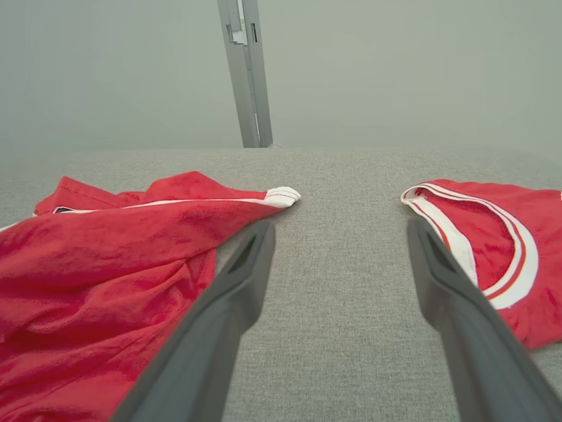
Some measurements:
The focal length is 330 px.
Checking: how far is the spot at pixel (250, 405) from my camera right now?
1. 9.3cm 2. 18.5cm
2
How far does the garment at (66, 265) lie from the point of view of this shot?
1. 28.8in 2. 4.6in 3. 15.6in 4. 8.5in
4
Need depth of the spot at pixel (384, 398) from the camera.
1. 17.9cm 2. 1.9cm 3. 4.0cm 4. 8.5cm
1
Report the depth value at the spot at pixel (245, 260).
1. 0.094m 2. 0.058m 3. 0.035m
1
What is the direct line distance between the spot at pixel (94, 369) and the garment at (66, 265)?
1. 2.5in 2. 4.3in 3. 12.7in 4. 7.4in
1
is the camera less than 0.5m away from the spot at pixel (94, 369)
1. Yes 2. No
1
